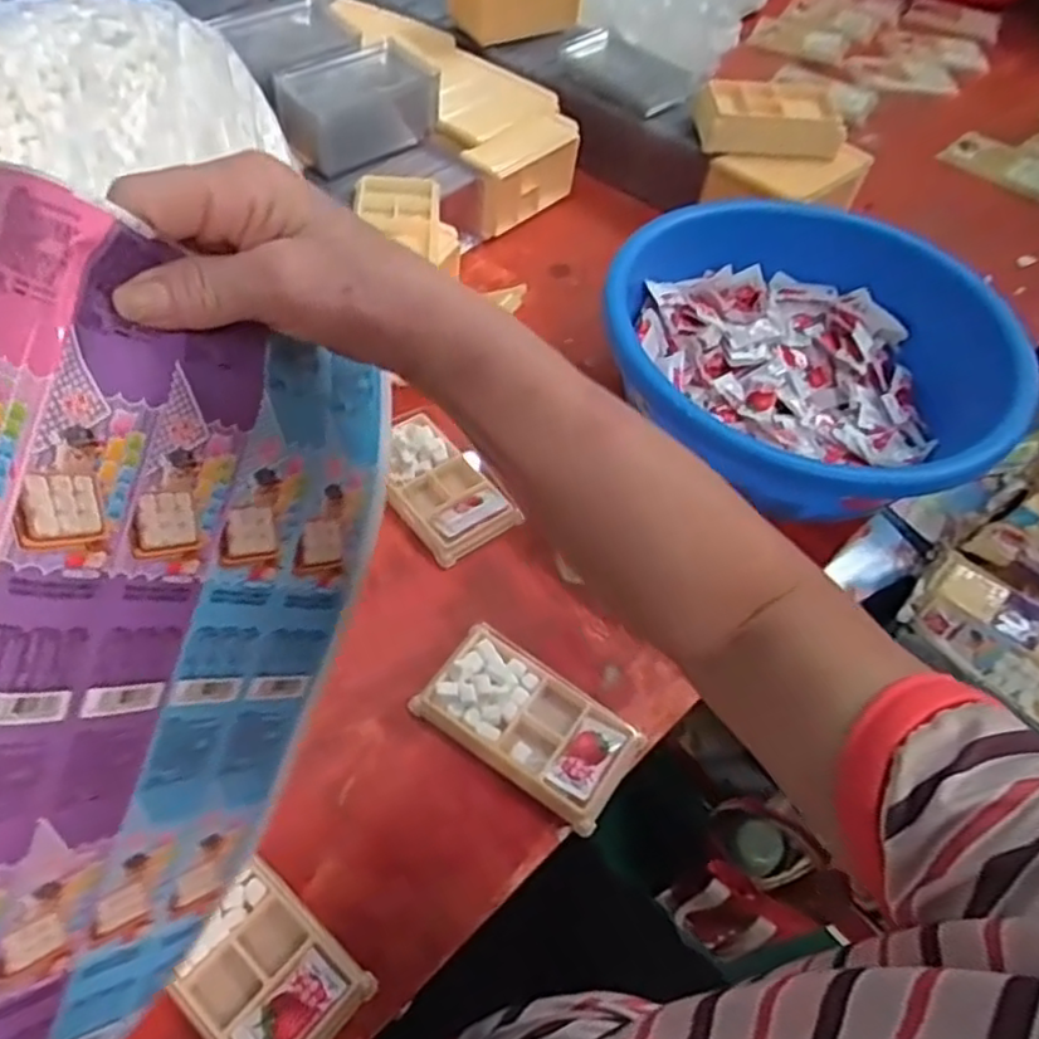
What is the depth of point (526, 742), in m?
0.530
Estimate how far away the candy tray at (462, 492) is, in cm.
64.3
